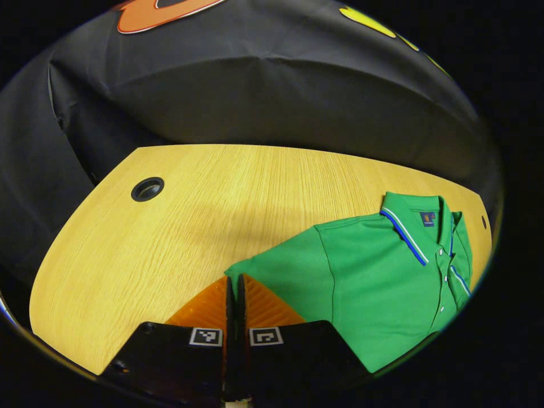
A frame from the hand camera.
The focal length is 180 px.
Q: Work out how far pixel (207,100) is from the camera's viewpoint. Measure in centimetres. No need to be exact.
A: 23 centimetres.
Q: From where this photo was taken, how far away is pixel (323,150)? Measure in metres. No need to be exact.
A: 0.29 metres.
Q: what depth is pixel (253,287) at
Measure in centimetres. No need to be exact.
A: 12 centimetres.
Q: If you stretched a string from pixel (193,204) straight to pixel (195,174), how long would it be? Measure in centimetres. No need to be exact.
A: 6 centimetres.
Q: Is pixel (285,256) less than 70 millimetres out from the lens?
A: No.
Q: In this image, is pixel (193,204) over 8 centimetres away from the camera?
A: Yes.
